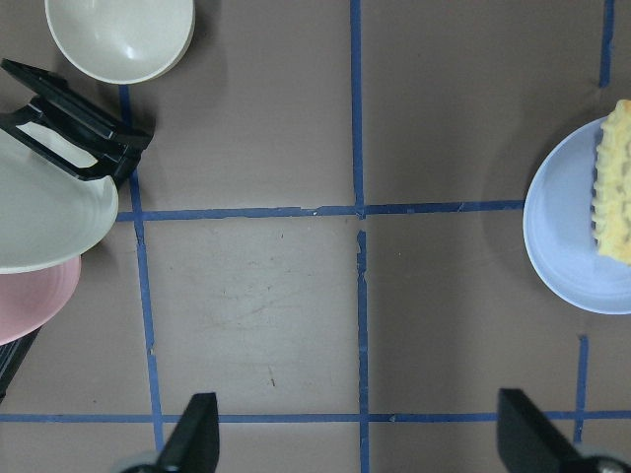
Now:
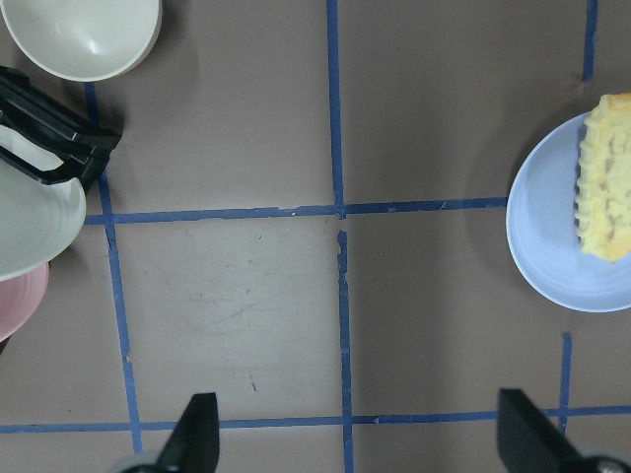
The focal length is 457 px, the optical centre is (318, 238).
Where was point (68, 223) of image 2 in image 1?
[101, 218]
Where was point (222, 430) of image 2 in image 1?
[239, 425]
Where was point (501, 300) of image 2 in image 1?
[517, 301]
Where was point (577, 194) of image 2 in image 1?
[593, 197]
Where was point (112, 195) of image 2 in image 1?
[142, 193]
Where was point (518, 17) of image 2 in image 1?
[535, 25]
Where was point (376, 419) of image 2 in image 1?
[392, 417]
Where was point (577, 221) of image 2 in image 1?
[593, 223]
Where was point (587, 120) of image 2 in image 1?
[603, 125]
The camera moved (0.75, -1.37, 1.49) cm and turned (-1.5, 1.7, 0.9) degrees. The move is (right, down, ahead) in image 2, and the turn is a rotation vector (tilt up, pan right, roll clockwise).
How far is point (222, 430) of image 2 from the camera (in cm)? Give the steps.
Match in image 1: (239, 425)
Lens distortion: small
Corrected for the turn = (239, 425) rotated by (1.5, -1.7, -0.9) degrees = (229, 413)
Shift in y = 413 − 430 = -17 px
Pixels from centre = 413 − 238 = 175 px
Depth = (focal length × move down − pixels from centre × move ahead) / shift = (457 × (-1.37) − 175 × 1.49) / (-17) = (-626.09 − 260.75) / (-17) = -886.84 / (-17) = 52.2 cm
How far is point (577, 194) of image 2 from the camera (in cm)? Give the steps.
Match in image 1: (593, 197)
Lens distortion: small
Corrected for the turn = (593, 197) rotated by (1.5, -1.7, -0.9) degrees = (575, 182)
Shift in y = 182 − 194 = -12 px
Pixels from centre = 182 − 238 = -56 px
Depth = (focal length × move down − pixels from centre × move ahead) / shift = (457 × (-1.37) − (-56) × 1.49) / (-12) = (-626.09 − (-83.44)) / (-12) = -542.65 / (-12) = 45.2 cm
